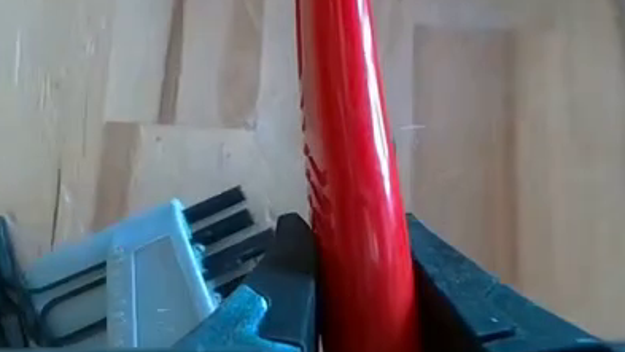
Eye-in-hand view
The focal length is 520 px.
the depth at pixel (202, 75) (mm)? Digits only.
146
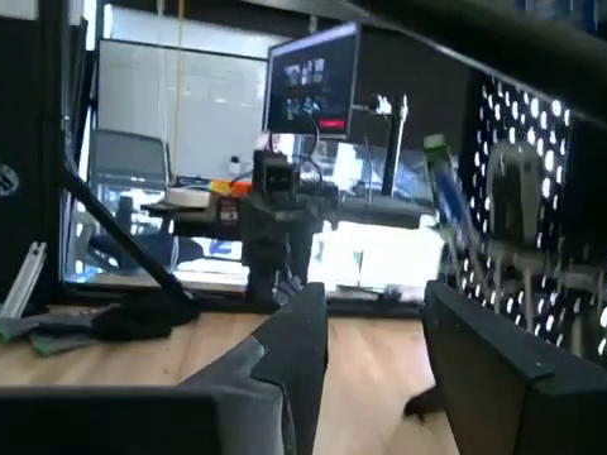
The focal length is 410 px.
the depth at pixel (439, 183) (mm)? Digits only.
383
